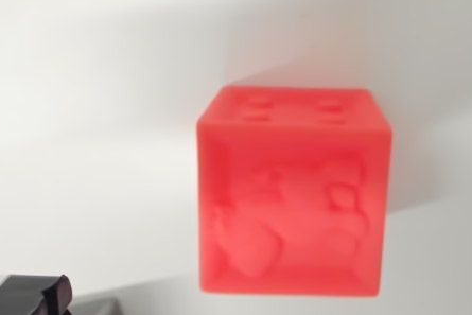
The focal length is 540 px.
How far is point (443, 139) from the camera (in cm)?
20.2
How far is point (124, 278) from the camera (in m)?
0.22
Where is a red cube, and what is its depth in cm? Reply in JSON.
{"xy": [294, 159], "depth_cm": 15.2}
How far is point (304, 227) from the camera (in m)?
0.16
